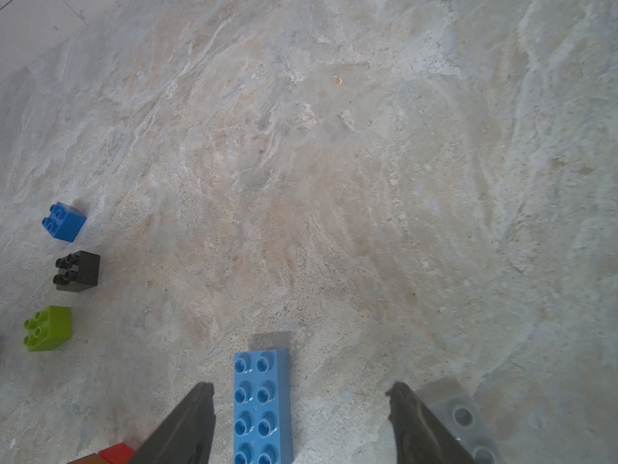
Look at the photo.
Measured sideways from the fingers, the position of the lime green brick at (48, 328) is 24.8 centimetres left.
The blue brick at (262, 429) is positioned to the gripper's left.
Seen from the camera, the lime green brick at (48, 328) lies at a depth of 25.9 centimetres.
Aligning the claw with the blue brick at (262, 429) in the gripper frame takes 2.3 centimetres left and 7.8 centimetres down.
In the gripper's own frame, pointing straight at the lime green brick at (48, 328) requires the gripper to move down.
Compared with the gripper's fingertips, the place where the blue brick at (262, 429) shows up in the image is lower.
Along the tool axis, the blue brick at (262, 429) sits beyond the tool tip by 3.3 centimetres.
